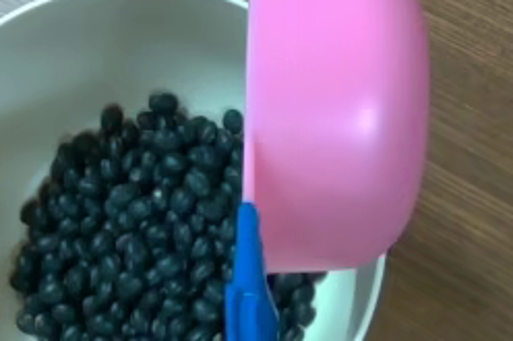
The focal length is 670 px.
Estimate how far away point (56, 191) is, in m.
0.268
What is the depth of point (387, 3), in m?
0.134
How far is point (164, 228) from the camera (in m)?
0.252
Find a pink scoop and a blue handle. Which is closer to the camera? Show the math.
Pink scoop: at (336, 23), depth ≈ 13.1 cm
Blue handle: at (249, 302), depth ≈ 8.9 cm
Compare the depths: 8.9 < 13.1
Closer to the camera: blue handle
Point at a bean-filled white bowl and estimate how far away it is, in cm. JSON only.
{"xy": [114, 40], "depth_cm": 25.0}
